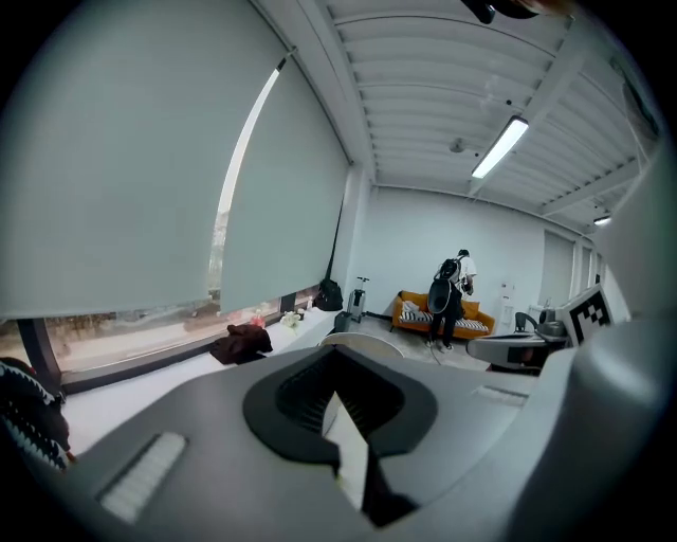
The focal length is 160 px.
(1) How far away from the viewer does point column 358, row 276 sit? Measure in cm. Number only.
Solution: 308.3
